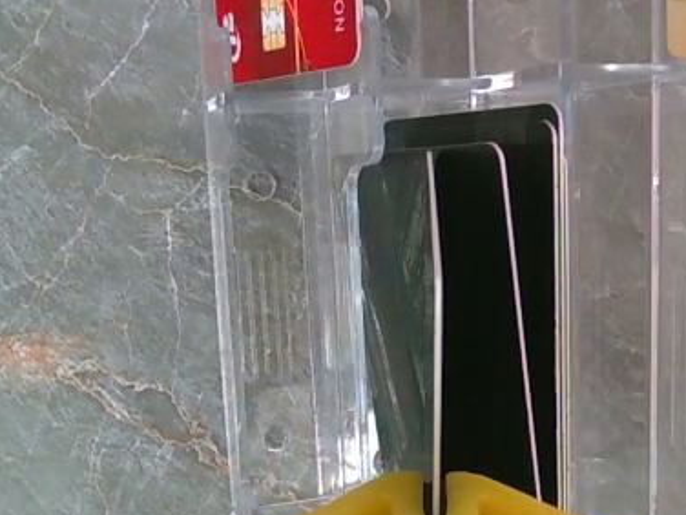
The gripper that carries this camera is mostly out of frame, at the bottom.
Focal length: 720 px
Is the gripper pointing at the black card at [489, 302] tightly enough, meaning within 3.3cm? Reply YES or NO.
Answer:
YES
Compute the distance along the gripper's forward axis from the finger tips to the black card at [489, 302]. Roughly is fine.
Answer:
~2cm
